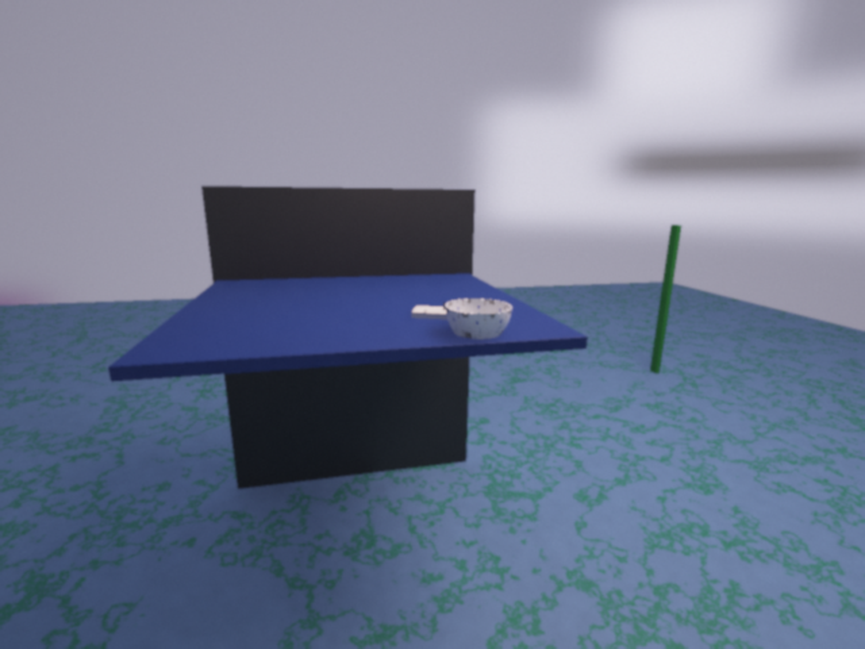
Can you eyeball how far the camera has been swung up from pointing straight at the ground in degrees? 74°.
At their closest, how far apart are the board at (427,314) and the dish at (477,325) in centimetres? 5.7 cm.
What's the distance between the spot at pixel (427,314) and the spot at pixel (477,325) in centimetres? 21.4 cm.
